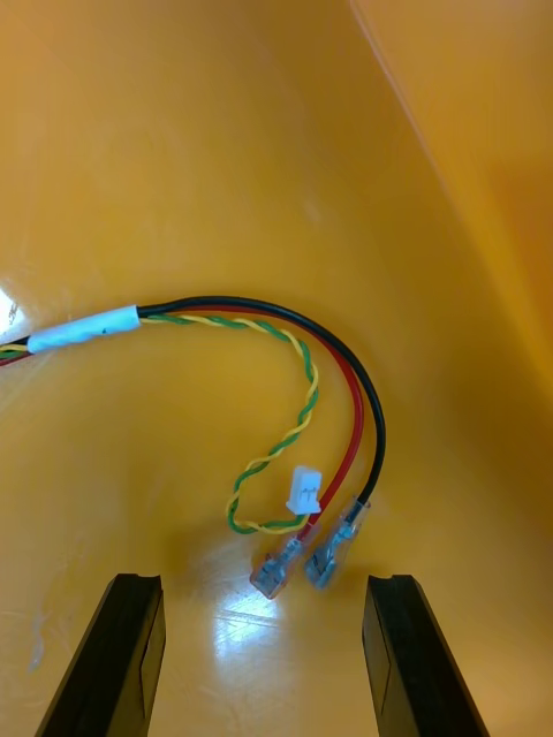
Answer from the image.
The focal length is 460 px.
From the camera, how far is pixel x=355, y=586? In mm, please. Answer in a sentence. The range from the camera to pixel x=355, y=586 is 114mm.
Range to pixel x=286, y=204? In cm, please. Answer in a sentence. In this image, the depth of pixel x=286, y=204 is roughly 9.0cm.
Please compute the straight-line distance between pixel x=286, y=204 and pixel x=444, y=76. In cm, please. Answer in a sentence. The estimated distance from pixel x=444, y=76 to pixel x=286, y=204 is 3.7cm.
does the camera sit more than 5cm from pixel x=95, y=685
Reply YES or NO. YES
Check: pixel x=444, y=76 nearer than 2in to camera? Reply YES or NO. NO
